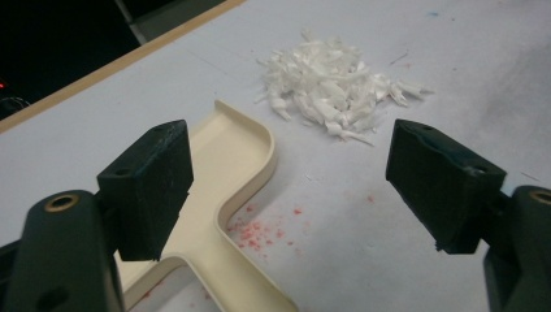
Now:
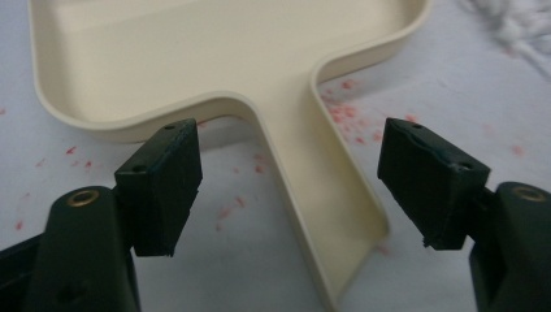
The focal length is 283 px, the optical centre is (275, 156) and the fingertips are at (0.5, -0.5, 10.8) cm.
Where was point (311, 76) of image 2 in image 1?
[214, 221]
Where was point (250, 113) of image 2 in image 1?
[184, 262]
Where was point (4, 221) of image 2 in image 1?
out of view
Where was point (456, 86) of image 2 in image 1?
[319, 175]
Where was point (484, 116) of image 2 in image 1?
[342, 187]
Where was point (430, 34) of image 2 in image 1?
[292, 150]
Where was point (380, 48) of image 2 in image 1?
[261, 174]
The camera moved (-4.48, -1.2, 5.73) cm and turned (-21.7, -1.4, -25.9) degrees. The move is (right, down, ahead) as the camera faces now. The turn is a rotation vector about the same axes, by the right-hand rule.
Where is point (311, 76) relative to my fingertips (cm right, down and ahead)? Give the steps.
In image 1: (214, 221)
Lens distortion: small
With the camera's turn undone = (214, 221) rotated by (21.7, 1.4, 25.9) degrees = (223, 84)
Disparity in x = 223 - 311 = -88 px
Pixels from centre = 223 - 275 = -52 px
Depth = (focal length * move right - pixels from centre * move ahead) / disparity = (283 * (-4.48) - (-52) * 5.73) / (-88) = (-1267.84 - (-297.96)) / (-88) = -969.88 / (-88) = 11.0 cm
Right of the camera = (x - centre x) * depth / focal length = (311 - 275) * 11.0 / 283 = 1.4 cm
Down from the camera = (y - centre y) * depth / focal length = (76 - 156) * 11.0 / 283 = -3.1 cm
From the fingertips = (right, down, depth) - fingertips = (1.4, -3.1, 11.0) - (0.5, -0.5, 10.8) = (0.9, -2.6, 0.2) cm
If I closed now, would that point be between the fingertips? no
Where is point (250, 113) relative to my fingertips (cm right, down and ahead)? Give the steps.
In image 1: (184, 262)
Lens distortion: small
With the camera's turn undone = (184, 262) rotated by (21.7, 1.4, 25.9) degrees = (183, 108)
Disparity in x = 183 - 250 = -67 px
Pixels from centre = 183 - 275 = -92 px
Depth = (focal length * move right - pixels from centre * move ahead) / disparity = (283 * (-4.48) - (-92) * 5.73) / (-67) = (-1267.84 - (-527.16)) / (-67) = -740.68 / (-67) = 11.1 cm
Right of the camera = (x - centre x) * depth / focal length = (250 - 275) * 11.1 / 283 = -1.0 cm
Down from the camera = (y - centre y) * depth / focal length = (113 - 156) * 11.1 / 283 = -1.7 cm
From the fingertips = (right, down, depth) - fingertips = (-1.0, -1.7, 11.1) - (0.5, -0.5, 10.8) = (-1.5, -1.2, 0.3) cm
If I closed now, would that point be between the fingertips? maybe
